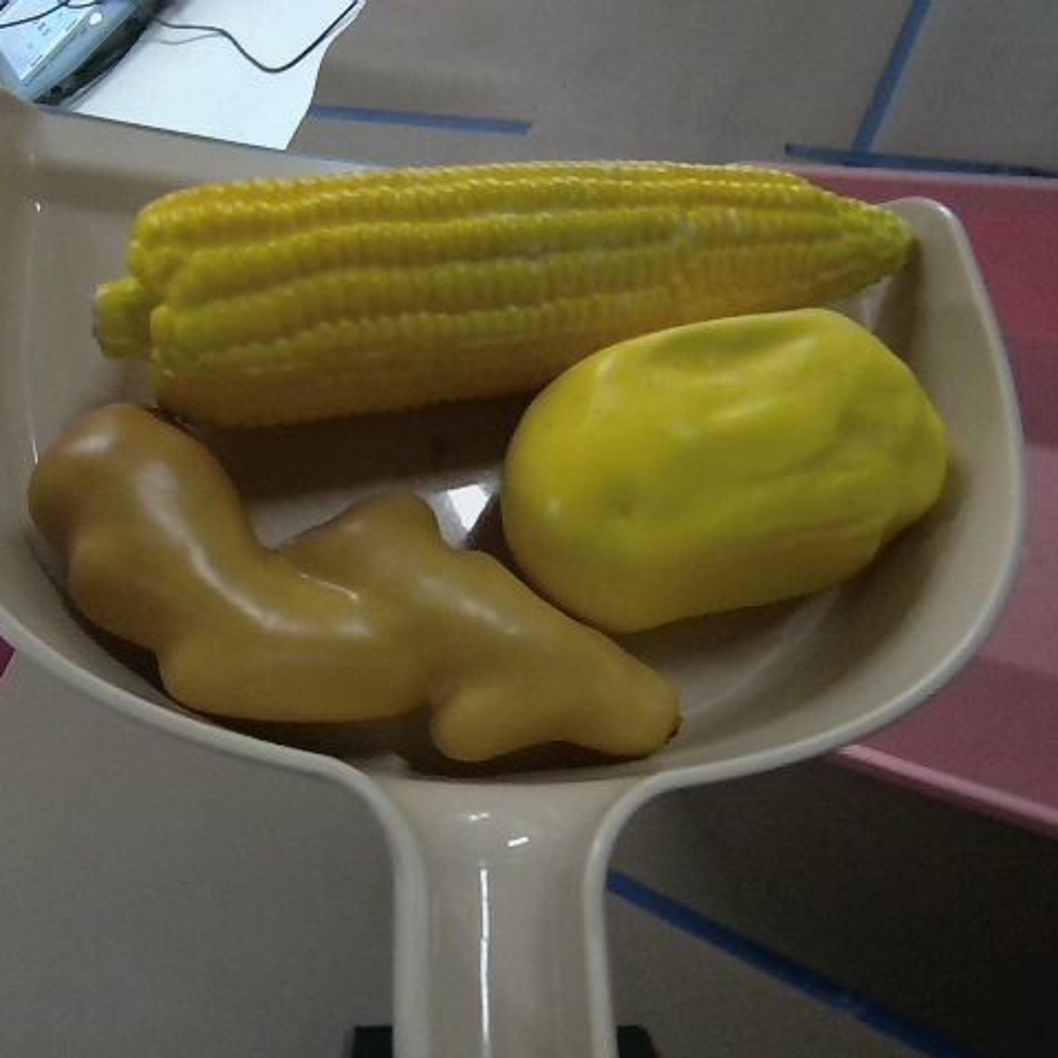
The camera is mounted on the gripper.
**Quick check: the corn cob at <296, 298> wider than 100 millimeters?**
no

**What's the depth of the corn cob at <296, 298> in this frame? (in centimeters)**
19.7

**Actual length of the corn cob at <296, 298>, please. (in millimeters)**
173

